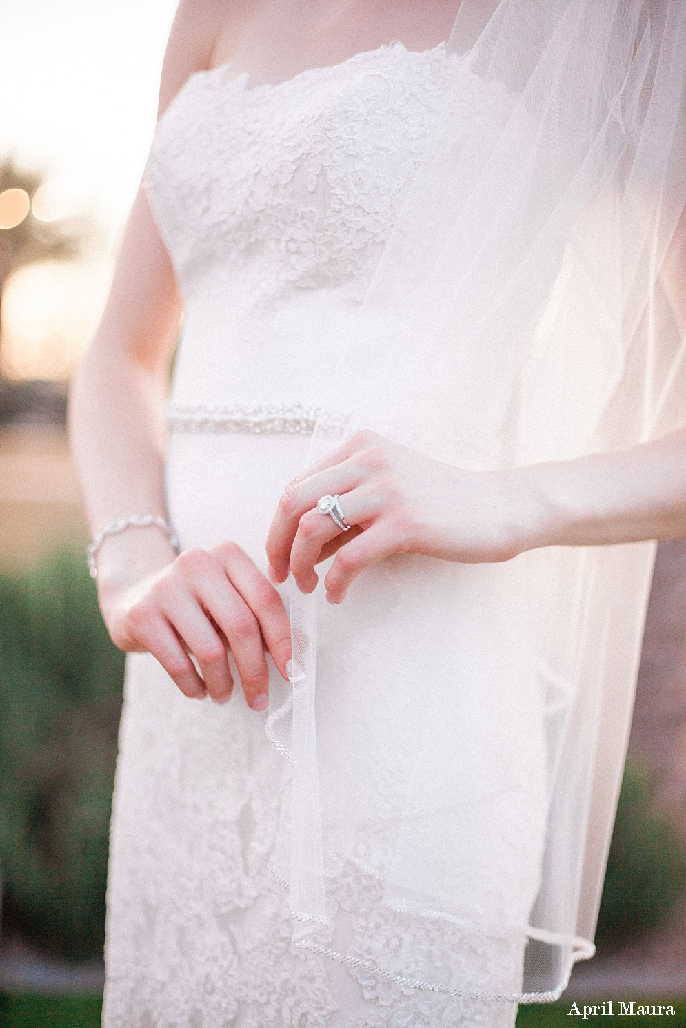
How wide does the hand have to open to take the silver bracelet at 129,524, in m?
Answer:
0.055 m
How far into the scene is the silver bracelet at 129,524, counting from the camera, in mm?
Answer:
743 mm
